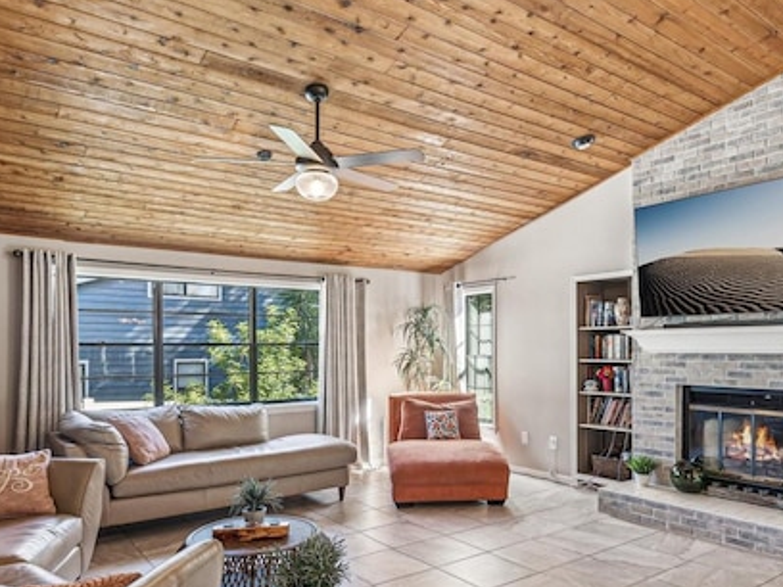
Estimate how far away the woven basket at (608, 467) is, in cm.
585.0
